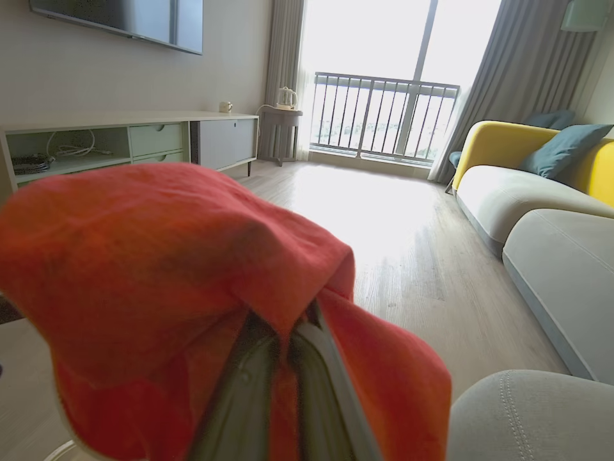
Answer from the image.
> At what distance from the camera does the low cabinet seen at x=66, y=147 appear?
About 1.32 m
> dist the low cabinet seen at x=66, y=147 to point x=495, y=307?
About 1.93 m
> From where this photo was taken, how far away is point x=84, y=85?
About 1.52 m
